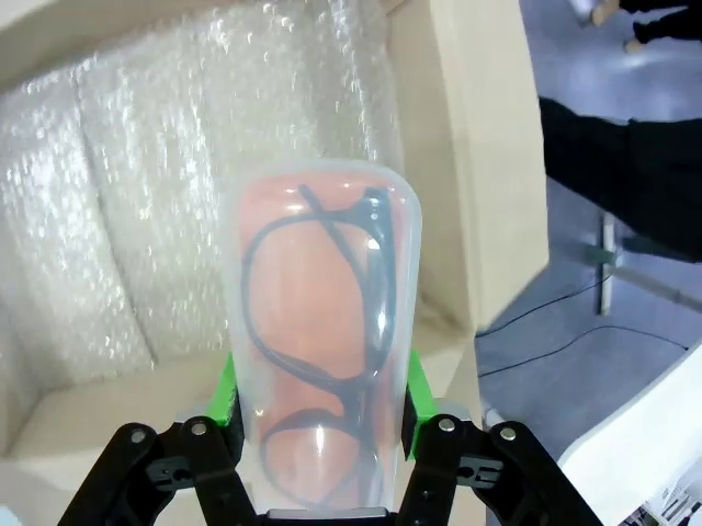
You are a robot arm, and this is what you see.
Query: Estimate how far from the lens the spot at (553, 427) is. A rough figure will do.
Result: Approx. 1888 mm
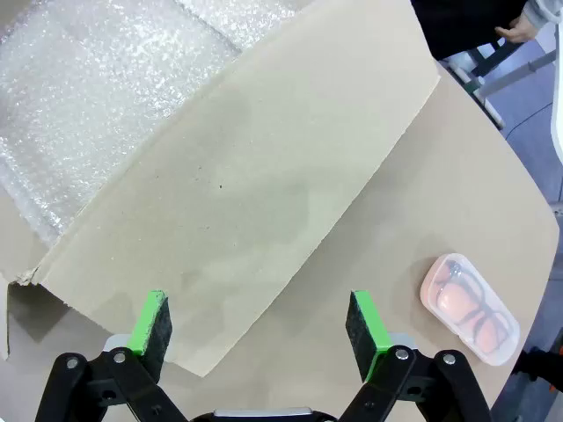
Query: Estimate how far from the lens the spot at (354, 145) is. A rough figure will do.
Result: Approx. 218 mm
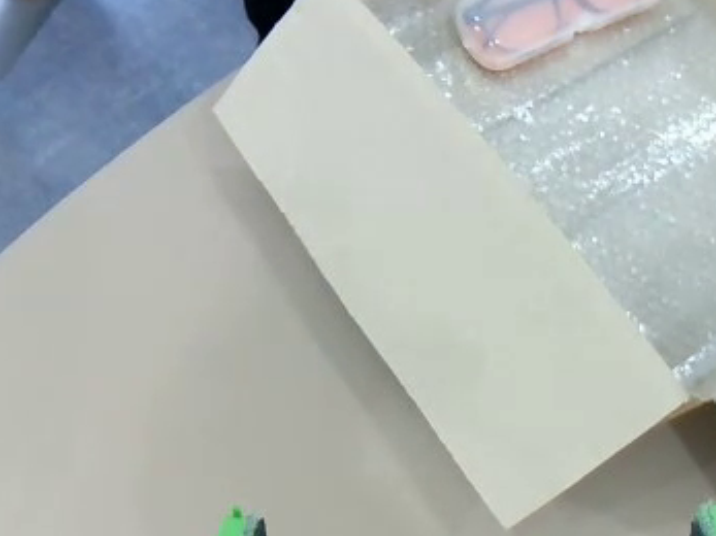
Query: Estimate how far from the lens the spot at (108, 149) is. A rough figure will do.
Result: Approx. 1588 mm
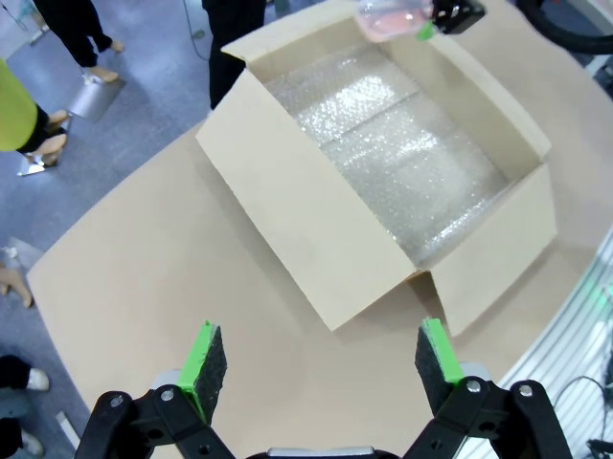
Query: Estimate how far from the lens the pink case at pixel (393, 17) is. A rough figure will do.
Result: Approx. 359 mm
